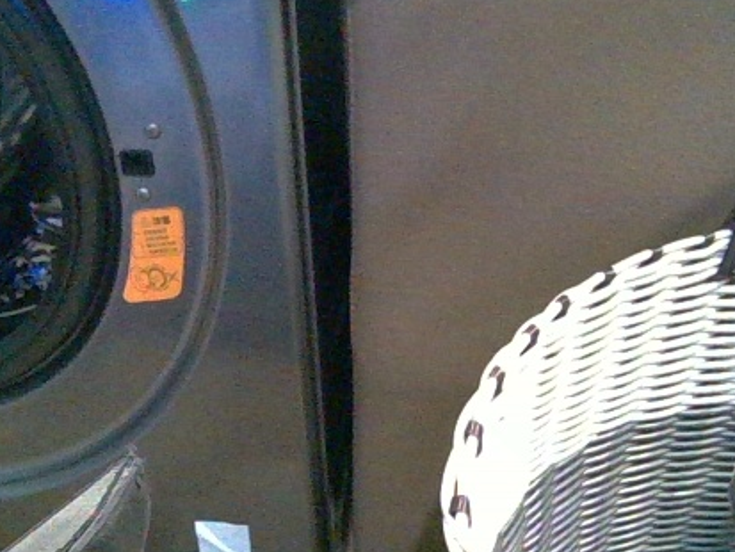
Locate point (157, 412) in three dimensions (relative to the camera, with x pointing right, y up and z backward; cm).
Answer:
(-14.1, -9.1, -47.0)

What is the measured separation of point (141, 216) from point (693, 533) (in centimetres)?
43.2

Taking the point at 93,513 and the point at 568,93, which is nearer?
the point at 93,513

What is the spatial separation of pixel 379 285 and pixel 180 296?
0.396 ft

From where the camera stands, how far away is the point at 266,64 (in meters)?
0.36

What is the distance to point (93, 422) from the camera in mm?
480

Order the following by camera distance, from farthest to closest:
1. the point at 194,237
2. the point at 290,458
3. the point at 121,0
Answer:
1. the point at 290,458
2. the point at 194,237
3. the point at 121,0

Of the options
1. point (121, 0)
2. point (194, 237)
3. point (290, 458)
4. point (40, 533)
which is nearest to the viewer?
point (40, 533)

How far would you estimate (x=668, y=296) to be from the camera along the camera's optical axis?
374 millimetres

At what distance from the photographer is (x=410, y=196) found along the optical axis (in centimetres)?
40.6

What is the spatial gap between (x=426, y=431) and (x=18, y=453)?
29.1cm

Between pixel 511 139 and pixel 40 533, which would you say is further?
pixel 511 139

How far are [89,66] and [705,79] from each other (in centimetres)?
31.5

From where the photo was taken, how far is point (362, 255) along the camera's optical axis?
428 millimetres

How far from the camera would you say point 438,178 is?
399mm

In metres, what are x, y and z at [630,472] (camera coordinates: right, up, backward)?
(0.167, -0.125, -0.443)

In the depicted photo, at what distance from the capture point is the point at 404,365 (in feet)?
1.52

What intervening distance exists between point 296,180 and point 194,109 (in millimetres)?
65

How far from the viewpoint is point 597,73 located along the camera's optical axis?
36.5 centimetres

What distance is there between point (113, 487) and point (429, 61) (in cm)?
32.0

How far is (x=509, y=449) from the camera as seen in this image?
306 millimetres

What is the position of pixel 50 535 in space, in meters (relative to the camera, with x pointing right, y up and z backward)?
(-0.036, -0.029, -0.079)

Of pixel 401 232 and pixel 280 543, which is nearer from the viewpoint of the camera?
pixel 401 232
